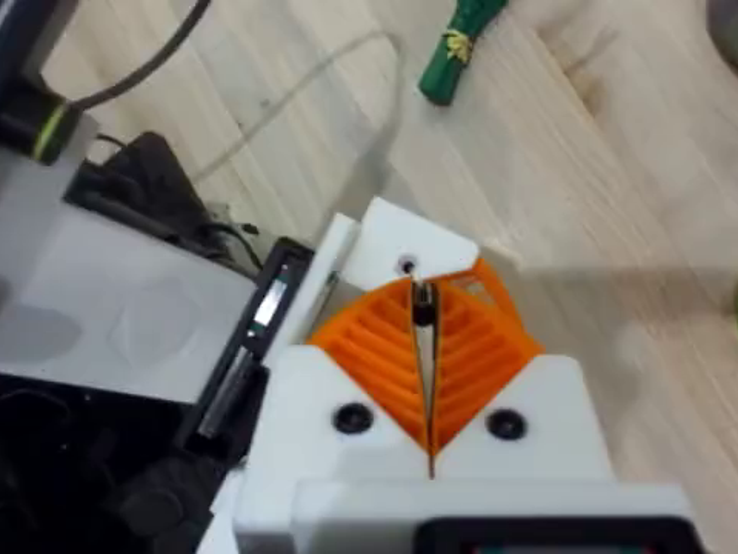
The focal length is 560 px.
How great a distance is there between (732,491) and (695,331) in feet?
0.358

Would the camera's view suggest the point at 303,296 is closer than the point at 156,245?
No

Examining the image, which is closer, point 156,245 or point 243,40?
point 156,245

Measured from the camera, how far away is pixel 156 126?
0.481 metres

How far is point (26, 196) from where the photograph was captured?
0.172 metres

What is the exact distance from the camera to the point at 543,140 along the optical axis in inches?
15.39

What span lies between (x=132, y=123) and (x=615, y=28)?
387 millimetres

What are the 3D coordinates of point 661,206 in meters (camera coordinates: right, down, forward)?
(0.200, -0.048, 0.369)

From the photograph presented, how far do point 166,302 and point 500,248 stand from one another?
25.2 cm

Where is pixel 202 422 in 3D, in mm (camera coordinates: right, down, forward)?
(-68, 60, 240)

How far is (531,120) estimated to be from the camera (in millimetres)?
393

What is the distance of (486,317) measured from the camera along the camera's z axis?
0.173 m

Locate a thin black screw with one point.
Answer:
(422,300)

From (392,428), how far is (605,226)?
0.294 meters

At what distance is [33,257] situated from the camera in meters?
0.180

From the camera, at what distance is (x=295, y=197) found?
17.55 inches

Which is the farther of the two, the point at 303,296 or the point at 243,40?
the point at 243,40

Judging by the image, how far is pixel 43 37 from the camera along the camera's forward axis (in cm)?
15.3
